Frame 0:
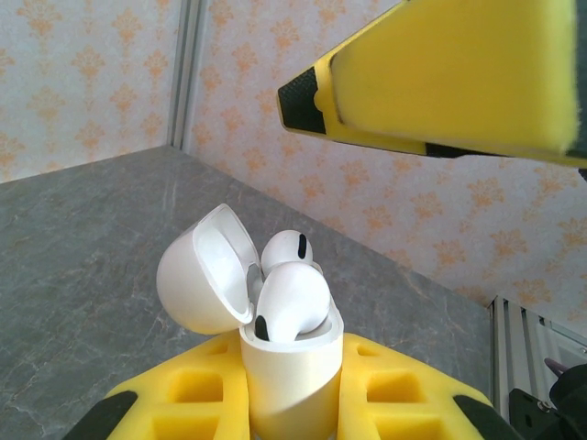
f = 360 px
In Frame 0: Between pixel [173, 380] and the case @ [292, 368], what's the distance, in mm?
22 millimetres.
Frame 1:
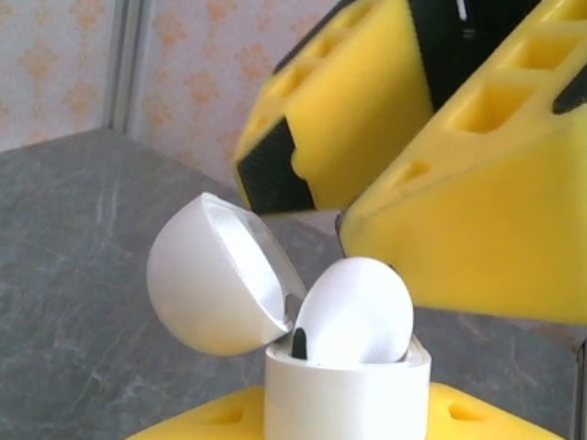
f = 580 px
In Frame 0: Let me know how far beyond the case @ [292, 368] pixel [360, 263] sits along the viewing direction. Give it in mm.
534 millimetres.
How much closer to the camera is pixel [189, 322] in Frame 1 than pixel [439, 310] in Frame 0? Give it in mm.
479 millimetres.
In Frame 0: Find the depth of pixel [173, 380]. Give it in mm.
65 millimetres.
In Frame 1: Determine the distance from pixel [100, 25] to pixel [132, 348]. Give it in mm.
510 millimetres.
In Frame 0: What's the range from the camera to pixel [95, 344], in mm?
349 millimetres.
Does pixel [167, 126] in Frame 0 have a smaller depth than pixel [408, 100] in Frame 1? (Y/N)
N.
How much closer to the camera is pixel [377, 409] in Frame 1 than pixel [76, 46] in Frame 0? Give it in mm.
490 millimetres.
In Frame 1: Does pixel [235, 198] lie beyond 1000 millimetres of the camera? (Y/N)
N.
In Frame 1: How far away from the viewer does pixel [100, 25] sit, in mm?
806 millimetres.
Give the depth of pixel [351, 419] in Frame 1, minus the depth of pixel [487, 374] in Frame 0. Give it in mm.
-396 millimetres.
